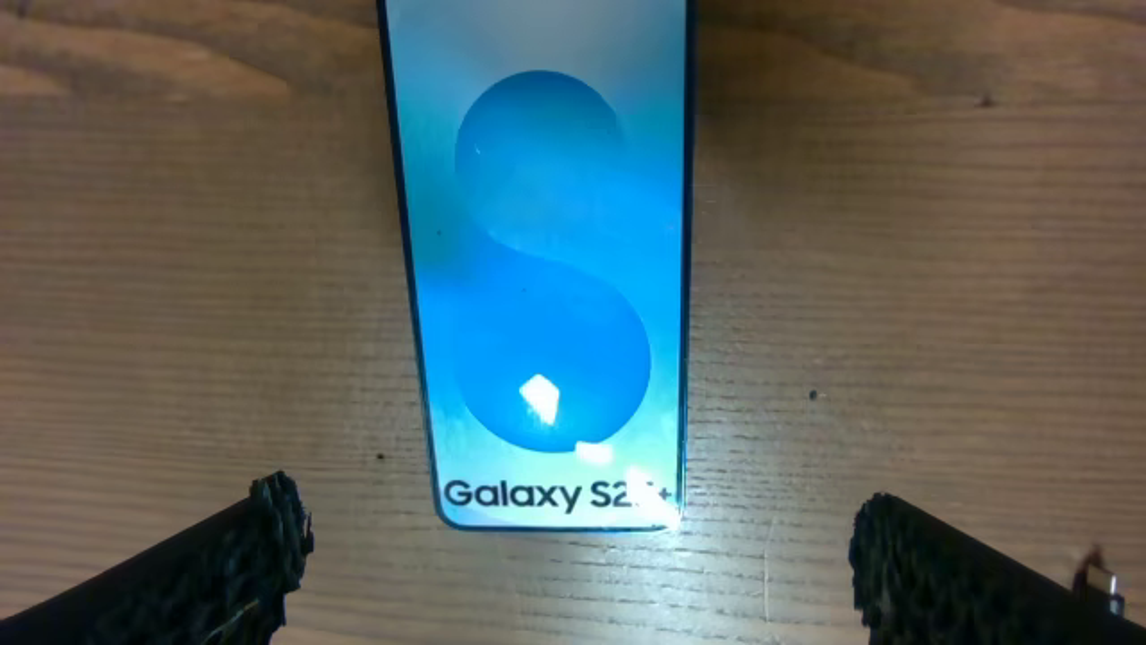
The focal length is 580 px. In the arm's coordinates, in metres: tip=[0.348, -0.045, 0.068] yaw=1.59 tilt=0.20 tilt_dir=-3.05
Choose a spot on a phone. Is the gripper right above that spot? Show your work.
Phone: at (539, 86)
Spot straight below the gripper: (578, 383)
Gap right in the image ≈ -0.010 m
Gap up in the image ≈ 0.076 m
Image right, in the arm's axes = (cos(yaw), sin(yaw)) = (cos(1.59), sin(1.59)) = (-0.019, 1.000)
Image up, in the arm's axes = (-sin(yaw), cos(yaw)) = (-1.000, -0.019)
Move = gap right * image right + gap up * image up = -0.010 * (-0.019, 1.000) + 0.076 * (-1.000, -0.019) = (-0.076, -0.011) m
Target = tip + move = (0.348, -0.045) + (-0.076, -0.011) = (0.272, -0.056) m
Distance to move = sqrt((-0.076)^2 + (-0.011)^2) = 0.077 m
Lined up (within 0.02 m)? 0.077 >= 0.02, so no
